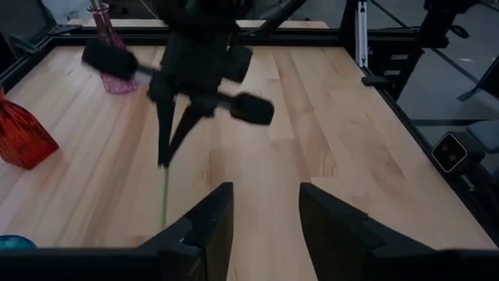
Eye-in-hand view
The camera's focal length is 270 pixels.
Taken left-right from the claw, the red vase at x=22, y=140 is located 312 mm left.
Projected onto the approach axis, the distance from the fingertips to the red vase at x=22, y=140 comes to 241 mm.
